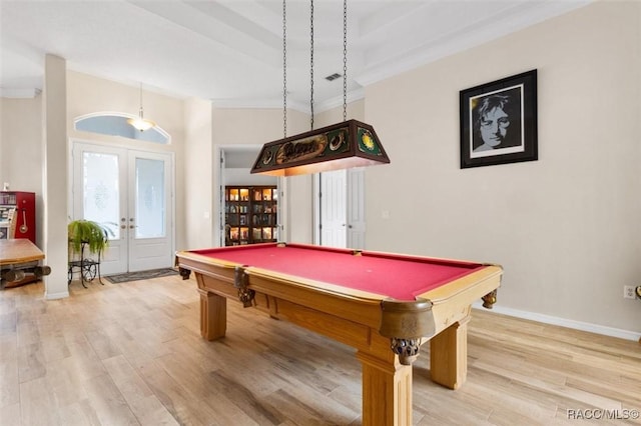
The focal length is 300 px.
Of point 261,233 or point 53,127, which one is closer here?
point 53,127

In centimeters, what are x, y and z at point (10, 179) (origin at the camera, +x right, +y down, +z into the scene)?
(-515, -56, 500)

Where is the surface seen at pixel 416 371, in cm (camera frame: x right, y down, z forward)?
(70, 116, 219)

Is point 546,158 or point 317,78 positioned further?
point 317,78

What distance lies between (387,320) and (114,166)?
5985 mm

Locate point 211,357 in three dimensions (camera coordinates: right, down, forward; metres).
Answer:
(-0.86, 1.15, 2.38)

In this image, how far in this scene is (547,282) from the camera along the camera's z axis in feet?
9.84

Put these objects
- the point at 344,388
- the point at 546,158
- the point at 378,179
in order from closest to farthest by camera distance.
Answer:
1. the point at 344,388
2. the point at 546,158
3. the point at 378,179

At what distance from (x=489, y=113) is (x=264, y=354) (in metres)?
3.32

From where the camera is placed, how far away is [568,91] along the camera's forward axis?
112 inches

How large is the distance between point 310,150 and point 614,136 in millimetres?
2672

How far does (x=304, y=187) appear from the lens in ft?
18.9

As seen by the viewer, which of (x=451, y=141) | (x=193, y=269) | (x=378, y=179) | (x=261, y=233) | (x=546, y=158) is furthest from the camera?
(x=261, y=233)

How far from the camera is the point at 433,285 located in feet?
4.97

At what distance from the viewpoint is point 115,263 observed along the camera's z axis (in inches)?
215

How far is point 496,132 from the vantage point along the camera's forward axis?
324 centimetres

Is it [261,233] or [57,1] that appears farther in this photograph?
[261,233]

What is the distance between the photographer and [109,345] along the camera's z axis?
2.59 metres

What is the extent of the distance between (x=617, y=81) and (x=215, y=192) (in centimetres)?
539

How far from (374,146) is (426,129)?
71.0 inches

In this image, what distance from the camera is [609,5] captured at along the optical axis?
2.67 metres

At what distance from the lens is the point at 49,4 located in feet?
9.57

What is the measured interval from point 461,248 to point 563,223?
39.1 inches
